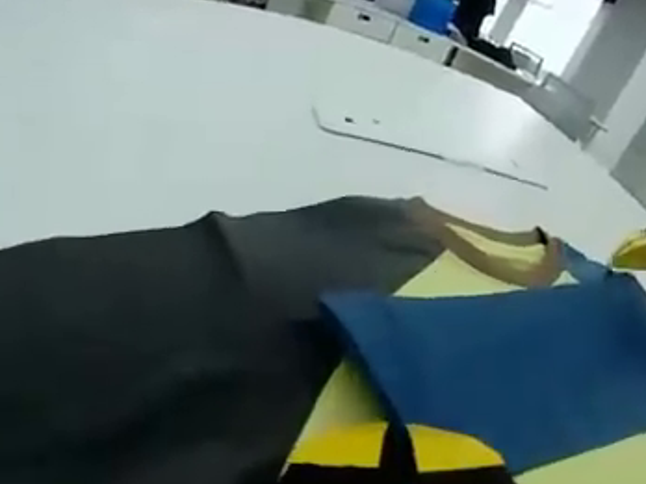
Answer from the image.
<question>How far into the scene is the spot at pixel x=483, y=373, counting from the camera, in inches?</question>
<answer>6.2in.</answer>
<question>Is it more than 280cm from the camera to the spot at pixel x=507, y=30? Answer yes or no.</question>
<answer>Yes.</answer>
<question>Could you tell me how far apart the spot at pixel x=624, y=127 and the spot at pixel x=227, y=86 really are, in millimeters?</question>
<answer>4433mm.</answer>
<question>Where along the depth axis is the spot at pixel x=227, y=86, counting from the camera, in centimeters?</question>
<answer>35.5cm.</answer>
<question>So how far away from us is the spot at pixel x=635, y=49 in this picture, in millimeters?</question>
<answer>2646mm.</answer>
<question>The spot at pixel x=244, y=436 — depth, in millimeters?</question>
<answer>115mm.</answer>
